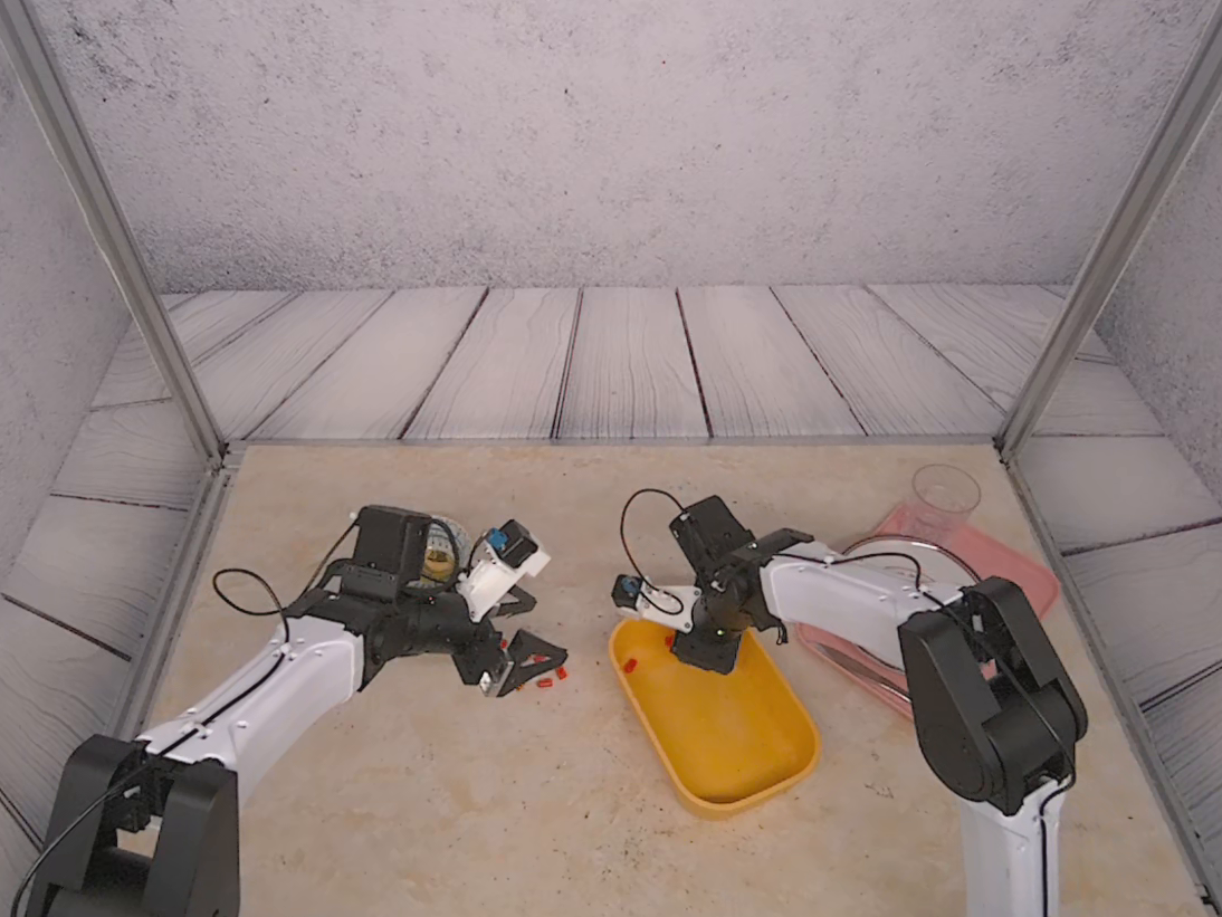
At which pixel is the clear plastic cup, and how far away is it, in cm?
(945, 502), 110.4 cm
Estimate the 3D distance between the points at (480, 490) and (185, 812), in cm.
77.4
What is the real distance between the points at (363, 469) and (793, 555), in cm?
70.1
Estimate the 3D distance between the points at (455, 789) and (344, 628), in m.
0.353
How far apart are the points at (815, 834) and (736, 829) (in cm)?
8.2
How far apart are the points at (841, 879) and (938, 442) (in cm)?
68.2
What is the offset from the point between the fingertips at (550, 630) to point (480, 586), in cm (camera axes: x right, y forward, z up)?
-6.2, -7.7, 5.1
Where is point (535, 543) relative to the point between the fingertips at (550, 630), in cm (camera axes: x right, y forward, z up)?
-1.2, -7.9, 9.1
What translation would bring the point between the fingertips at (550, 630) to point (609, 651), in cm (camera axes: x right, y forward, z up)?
6.4, 9.9, -3.9
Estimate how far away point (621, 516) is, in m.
0.888
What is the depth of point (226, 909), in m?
0.472
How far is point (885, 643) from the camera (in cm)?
60.6
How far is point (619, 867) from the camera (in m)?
0.852
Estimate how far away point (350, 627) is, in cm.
62.8
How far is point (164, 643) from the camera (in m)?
1.047
